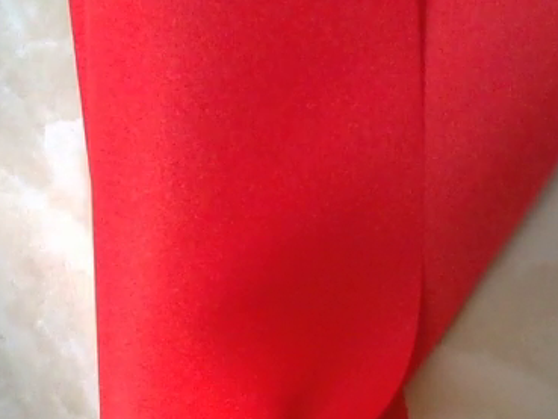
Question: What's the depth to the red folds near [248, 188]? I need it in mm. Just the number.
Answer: 78

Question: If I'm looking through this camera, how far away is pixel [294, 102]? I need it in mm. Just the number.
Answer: 71

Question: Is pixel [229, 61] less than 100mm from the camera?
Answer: Yep

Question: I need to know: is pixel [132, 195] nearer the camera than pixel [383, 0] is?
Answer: Nope

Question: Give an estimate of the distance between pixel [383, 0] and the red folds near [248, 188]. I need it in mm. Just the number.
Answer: 28

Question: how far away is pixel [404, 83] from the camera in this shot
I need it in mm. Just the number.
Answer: 64

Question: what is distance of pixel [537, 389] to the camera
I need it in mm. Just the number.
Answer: 64

